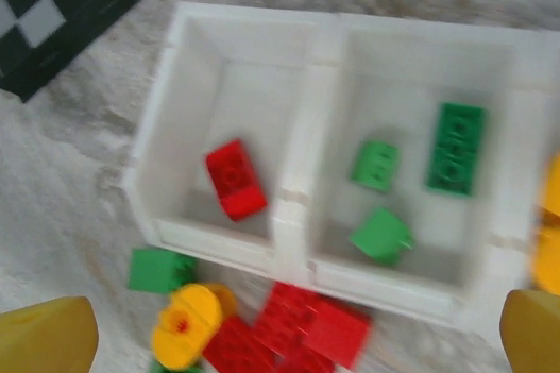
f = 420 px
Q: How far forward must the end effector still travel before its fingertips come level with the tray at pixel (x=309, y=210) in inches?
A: 5.8 inches
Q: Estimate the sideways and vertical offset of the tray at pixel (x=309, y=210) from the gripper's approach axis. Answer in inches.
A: right 0.3 inches, down 2.6 inches
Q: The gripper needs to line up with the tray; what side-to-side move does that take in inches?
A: right 0.3 inches
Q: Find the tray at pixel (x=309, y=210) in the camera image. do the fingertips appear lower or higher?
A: lower
